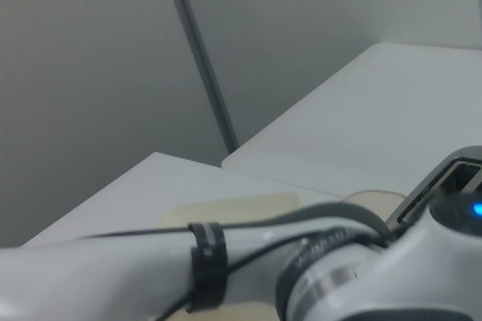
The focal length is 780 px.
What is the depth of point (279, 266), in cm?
56.8
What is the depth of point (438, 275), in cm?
48.8
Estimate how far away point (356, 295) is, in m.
0.490
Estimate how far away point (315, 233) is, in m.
0.563
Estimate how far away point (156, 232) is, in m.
0.554
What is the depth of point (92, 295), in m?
0.464
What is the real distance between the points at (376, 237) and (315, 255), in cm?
5.2
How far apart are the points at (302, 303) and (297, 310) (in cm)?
0.7
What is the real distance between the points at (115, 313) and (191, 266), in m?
0.069
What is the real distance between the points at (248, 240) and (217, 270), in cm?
3.1
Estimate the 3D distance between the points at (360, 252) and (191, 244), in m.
0.119
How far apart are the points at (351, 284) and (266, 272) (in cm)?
9.7
